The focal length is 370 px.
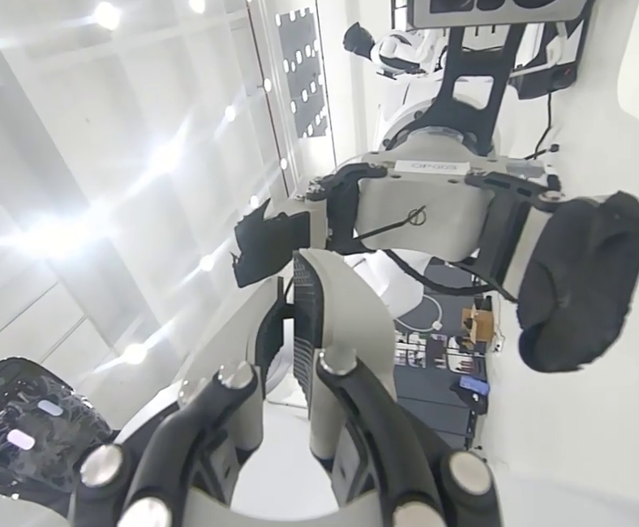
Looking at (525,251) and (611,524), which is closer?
(525,251)

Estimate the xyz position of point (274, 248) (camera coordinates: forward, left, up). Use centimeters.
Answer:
(15.1, 2.0, 0.6)

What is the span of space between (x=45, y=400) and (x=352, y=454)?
1.981 feet

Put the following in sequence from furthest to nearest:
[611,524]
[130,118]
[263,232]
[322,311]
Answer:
1. [130,118]
2. [611,524]
3. [263,232]
4. [322,311]

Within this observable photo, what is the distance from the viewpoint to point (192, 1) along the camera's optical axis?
5.474m

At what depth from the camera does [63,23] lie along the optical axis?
155.36 inches

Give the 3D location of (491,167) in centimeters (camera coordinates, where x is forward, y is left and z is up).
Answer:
(19.0, -8.4, 4.7)

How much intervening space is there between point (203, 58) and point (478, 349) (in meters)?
5.806

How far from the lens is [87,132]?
13.593 ft

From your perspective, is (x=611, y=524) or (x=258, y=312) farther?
(x=611, y=524)

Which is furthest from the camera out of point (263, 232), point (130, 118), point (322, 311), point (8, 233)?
point (130, 118)

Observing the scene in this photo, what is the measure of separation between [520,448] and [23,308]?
16.448 feet

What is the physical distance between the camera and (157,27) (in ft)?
16.183

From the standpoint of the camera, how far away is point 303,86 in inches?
290.11

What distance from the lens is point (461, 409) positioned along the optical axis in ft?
14.709

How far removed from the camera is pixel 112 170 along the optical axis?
4.405 metres

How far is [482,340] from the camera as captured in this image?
4.303m

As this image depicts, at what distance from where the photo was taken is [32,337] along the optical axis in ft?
12.322

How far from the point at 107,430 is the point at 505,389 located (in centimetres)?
380.7

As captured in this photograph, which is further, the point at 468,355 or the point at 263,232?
the point at 468,355

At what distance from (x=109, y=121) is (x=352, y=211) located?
5.279 meters

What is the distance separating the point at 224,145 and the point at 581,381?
5639 mm

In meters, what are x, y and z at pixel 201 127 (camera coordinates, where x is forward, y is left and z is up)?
(5.634, 1.903, 2.149)
